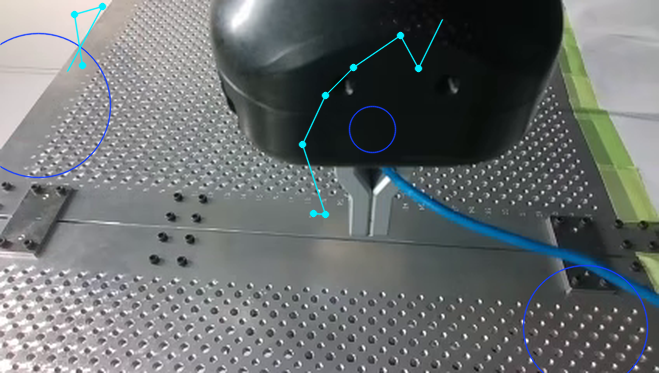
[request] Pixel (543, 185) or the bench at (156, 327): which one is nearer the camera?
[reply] The bench at (156, 327)
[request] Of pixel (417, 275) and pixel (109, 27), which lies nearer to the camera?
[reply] Pixel (417, 275)
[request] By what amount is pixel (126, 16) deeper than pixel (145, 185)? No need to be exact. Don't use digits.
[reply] Twenty-six centimetres
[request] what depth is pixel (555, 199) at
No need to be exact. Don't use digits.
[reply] Fifty-nine centimetres
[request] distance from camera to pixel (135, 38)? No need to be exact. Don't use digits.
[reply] Eighty centimetres
